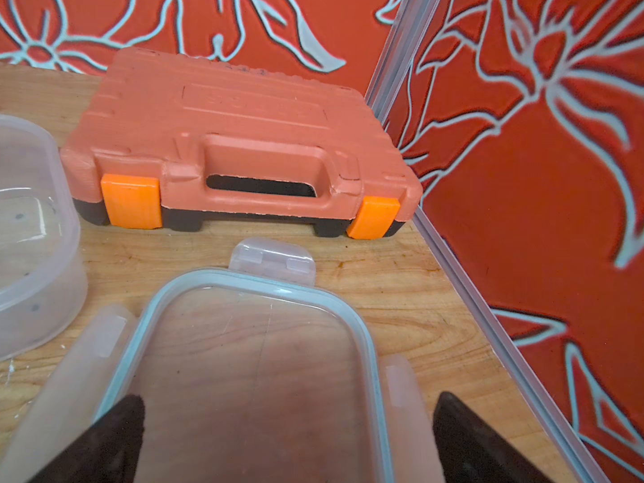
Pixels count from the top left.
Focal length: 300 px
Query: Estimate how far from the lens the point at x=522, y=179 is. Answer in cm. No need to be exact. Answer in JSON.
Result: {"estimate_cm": 31}
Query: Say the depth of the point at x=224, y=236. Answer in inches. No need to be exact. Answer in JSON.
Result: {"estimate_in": 9}
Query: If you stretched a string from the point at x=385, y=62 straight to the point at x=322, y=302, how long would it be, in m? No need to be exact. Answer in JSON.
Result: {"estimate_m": 0.42}
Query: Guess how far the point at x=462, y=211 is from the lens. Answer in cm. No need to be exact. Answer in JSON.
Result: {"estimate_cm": 36}
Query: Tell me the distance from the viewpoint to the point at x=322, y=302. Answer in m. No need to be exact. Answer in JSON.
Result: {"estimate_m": 0.22}
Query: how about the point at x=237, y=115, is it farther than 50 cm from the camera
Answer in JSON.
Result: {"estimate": false}
